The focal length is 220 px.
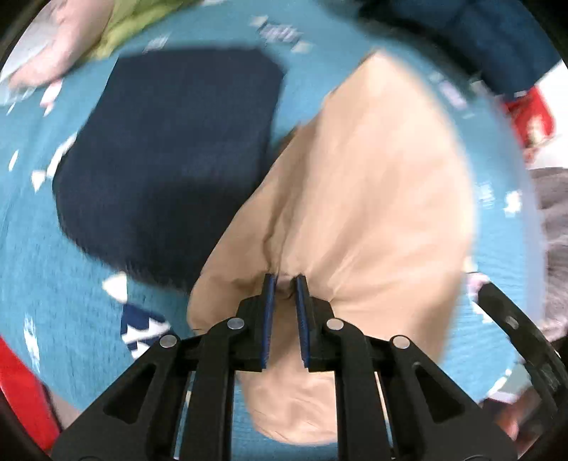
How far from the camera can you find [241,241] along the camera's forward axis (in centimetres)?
12.6

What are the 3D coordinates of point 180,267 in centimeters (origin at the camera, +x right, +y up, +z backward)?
(-9.3, -3.5, -17.9)

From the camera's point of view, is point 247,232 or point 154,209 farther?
point 154,209

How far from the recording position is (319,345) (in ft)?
0.223

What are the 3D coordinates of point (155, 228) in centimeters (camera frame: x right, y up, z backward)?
(-11.1, 0.1, -16.6)

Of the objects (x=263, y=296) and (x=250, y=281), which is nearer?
(x=263, y=296)

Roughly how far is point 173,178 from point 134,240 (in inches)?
2.60

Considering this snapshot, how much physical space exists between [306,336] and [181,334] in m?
0.168

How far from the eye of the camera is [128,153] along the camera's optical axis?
16.9 cm

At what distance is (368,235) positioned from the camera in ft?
0.434

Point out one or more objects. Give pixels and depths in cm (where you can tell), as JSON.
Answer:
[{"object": "tan garment", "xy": [373, 198]}, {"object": "teal patterned blanket", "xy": [42, 248]}, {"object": "grey cloth", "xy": [553, 220]}, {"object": "folded dark navy garment", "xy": [170, 156], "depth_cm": 17.3}]

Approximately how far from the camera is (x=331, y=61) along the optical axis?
0.311 meters

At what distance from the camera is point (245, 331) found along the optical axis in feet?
0.239

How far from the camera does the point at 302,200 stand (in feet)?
0.388

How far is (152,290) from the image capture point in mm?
184

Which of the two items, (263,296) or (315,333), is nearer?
(315,333)

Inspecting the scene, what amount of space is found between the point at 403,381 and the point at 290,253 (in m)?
0.085

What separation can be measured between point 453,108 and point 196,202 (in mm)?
639
